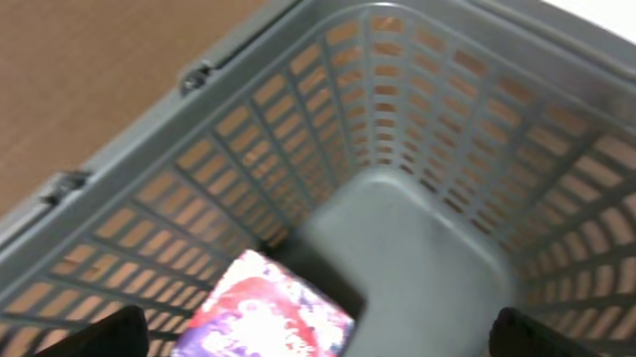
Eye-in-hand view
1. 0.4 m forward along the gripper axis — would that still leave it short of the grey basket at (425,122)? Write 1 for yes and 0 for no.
0
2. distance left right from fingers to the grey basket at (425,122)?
Right 0.101 m
